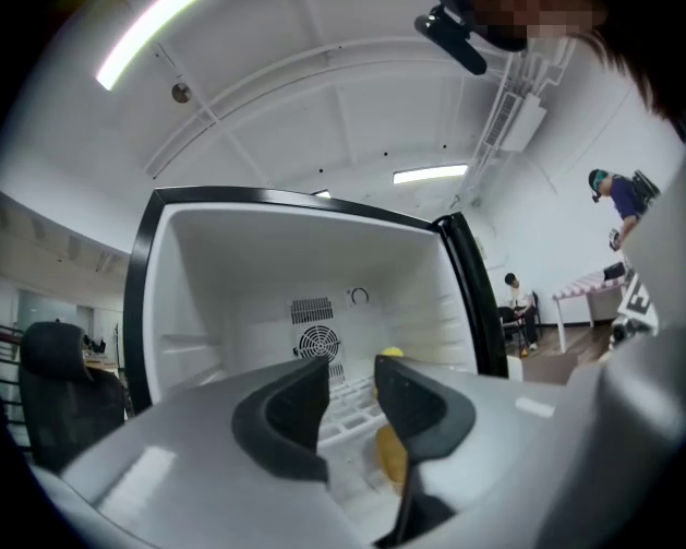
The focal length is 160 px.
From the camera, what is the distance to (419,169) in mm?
2045

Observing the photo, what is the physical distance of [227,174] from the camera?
79.39 inches

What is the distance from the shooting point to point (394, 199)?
3.338 meters

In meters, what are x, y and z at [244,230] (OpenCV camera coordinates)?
(-0.106, -0.047, 0.160)

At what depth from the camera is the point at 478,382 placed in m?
0.046

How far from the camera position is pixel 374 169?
8.422 feet

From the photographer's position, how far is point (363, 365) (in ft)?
1.146

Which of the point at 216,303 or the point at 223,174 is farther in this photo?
the point at 223,174

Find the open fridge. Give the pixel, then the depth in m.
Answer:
(231,283), 0.258 m

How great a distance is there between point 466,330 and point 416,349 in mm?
124

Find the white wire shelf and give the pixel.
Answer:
(346, 409)

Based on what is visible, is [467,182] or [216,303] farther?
[467,182]

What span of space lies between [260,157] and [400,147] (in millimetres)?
2169

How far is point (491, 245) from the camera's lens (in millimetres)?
3294

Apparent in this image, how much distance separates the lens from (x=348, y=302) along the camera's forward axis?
1.280 ft

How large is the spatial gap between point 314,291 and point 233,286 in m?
0.165

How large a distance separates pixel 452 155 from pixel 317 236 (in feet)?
12.055

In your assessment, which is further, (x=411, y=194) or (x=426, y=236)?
(x=411, y=194)

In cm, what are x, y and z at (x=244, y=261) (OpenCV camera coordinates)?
(-13.7, -1.8, 21.1)

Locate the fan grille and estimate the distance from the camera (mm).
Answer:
[315,344], 322 mm
